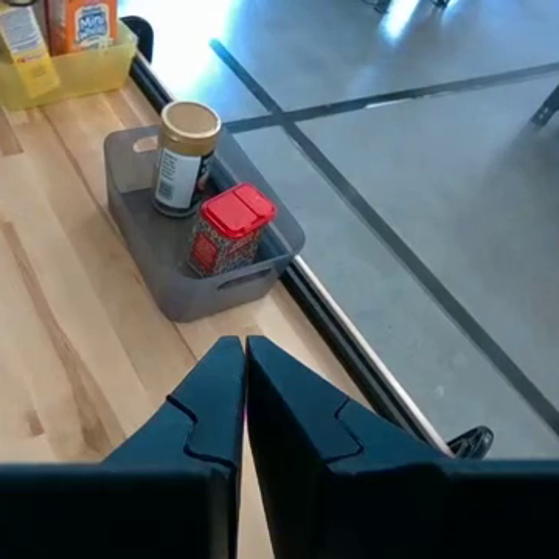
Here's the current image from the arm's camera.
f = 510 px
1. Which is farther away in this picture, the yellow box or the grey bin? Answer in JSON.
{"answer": "yellow box"}
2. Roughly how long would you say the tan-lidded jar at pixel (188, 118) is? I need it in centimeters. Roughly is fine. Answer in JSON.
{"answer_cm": 12}
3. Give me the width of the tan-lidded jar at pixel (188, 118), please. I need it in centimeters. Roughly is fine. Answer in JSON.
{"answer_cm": 5}
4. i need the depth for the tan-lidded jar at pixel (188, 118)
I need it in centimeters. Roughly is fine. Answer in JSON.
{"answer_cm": 49}
